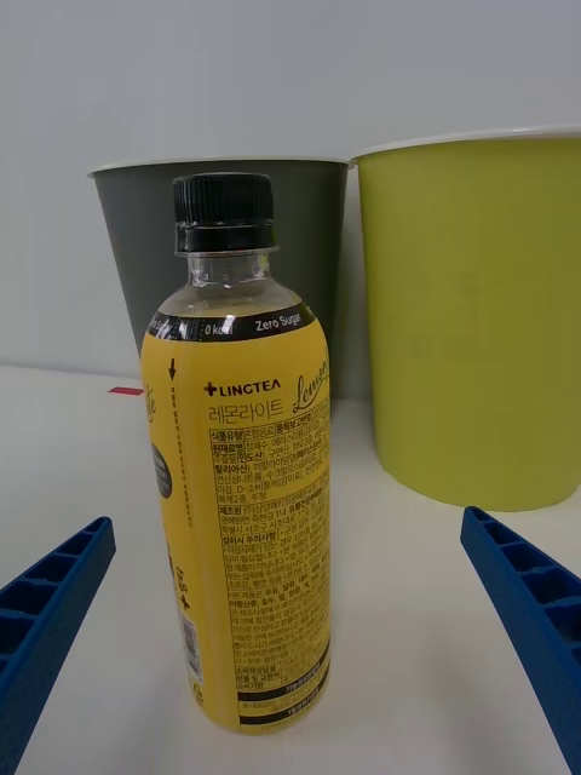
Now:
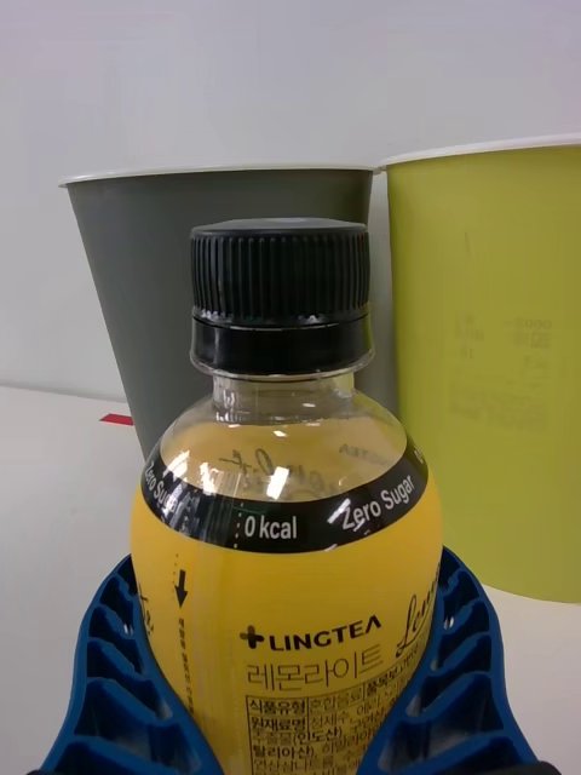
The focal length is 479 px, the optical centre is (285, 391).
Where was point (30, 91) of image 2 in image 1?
[48, 94]
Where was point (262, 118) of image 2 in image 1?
[255, 119]
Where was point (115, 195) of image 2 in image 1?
[133, 181]
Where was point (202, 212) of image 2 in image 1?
hidden
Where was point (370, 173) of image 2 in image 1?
[345, 166]
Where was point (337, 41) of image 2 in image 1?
[321, 53]
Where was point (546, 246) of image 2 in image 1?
[475, 218]
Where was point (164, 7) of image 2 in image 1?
[170, 22]
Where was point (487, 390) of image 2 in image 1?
[436, 340]
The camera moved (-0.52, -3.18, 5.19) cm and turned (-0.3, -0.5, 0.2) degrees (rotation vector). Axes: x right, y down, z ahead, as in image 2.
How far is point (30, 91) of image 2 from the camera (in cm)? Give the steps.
Match in image 1: (48, 94)
Lens distortion: too large to triangulate
Estimated depth ≈ 44.7 cm
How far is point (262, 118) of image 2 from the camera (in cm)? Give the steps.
Match in image 1: (255, 119)
Lens distortion: small
Without the rotation = (255, 119) rotated by (0.3, 0.5, -0.2) degrees = (258, 116)
Shift in x = 258 − 262 = -4 px, too small to triangulate
Estimated depth ≈ 39.3 cm
